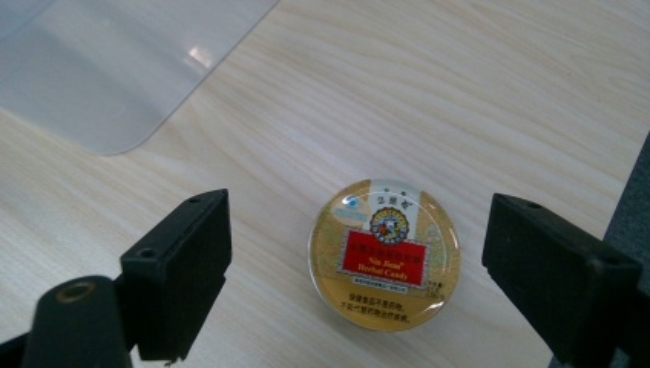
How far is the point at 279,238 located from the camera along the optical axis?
176 mm

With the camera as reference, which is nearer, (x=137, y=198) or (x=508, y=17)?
(x=137, y=198)

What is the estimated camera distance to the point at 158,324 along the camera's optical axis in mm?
65

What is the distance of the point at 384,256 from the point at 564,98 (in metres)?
0.159

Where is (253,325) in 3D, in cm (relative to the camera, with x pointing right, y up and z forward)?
(-3.5, -7.0, 16.4)

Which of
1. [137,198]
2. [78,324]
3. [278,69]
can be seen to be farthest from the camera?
[278,69]

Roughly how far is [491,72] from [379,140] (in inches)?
3.44

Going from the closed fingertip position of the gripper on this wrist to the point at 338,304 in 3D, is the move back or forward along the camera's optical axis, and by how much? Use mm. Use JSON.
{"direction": "forward", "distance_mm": 34}

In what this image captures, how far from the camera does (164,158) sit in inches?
7.33

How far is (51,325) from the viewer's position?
0.053 m

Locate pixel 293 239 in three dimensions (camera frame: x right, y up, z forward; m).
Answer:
(-0.016, -0.030, 0.176)

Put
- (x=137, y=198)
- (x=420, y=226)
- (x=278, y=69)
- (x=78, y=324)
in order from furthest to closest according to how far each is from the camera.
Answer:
(x=278, y=69) > (x=137, y=198) > (x=420, y=226) > (x=78, y=324)

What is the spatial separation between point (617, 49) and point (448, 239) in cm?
18.6

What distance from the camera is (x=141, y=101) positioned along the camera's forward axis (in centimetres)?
19.5

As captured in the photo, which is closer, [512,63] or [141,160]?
[141,160]

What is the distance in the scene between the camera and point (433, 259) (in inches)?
6.01

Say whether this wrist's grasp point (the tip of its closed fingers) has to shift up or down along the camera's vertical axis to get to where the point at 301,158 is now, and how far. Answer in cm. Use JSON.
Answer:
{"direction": "up", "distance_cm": 2.1}

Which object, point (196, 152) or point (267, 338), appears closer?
point (267, 338)

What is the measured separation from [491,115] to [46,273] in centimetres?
25.8

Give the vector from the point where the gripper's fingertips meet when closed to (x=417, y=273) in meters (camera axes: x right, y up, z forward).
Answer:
(0.033, -0.034, 0.039)

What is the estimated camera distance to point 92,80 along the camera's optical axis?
198 millimetres

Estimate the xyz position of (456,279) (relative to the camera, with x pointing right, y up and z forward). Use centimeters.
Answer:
(6.0, -4.4, 15.1)

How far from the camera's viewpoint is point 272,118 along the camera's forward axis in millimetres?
195

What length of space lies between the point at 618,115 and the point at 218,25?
255 mm

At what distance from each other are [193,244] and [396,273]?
10.2 cm

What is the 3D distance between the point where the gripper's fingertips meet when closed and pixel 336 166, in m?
0.077

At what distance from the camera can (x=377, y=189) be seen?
16.1 cm
